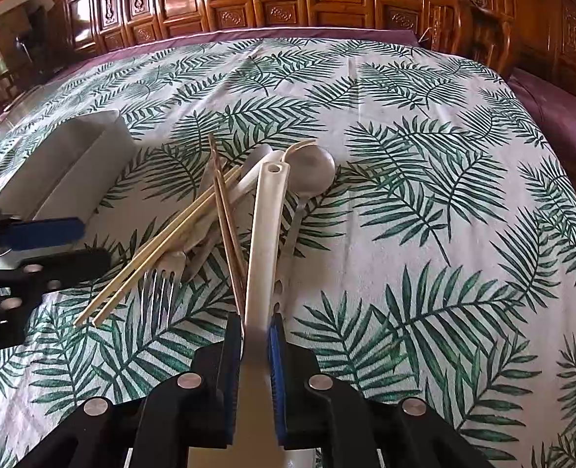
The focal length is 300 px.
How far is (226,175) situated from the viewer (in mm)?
256

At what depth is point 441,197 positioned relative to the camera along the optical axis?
24.2cm

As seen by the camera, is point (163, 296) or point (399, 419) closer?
point (399, 419)

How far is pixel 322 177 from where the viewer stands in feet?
0.820

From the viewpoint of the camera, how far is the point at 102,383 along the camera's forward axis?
6.14 inches

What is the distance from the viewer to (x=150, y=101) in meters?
0.405

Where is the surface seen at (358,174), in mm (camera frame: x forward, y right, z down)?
(263, 64, -53)

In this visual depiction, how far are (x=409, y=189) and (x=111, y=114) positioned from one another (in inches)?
12.80

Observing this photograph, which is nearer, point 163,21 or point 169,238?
point 169,238

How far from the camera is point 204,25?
1091mm

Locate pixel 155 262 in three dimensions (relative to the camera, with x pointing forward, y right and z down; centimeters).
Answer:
(19.3, -9.1, 1.9)

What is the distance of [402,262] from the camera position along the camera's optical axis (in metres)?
0.205

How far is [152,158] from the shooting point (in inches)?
11.92

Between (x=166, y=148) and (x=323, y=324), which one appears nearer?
(x=323, y=324)

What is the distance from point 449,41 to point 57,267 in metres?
0.872

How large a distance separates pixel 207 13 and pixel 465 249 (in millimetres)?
1385

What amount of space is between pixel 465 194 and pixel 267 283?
21.5 centimetres
